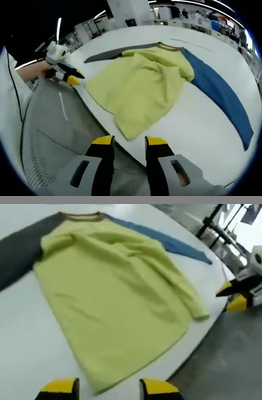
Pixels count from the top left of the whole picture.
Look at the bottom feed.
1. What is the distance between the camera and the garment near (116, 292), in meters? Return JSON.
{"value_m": 0.211}
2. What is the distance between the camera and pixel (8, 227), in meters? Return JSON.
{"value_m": 0.218}
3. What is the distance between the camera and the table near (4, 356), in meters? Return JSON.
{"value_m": 0.099}
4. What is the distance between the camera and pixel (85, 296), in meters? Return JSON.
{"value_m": 0.184}
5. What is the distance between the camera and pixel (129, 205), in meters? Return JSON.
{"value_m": 0.627}
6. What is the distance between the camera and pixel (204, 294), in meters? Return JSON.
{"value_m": 0.336}
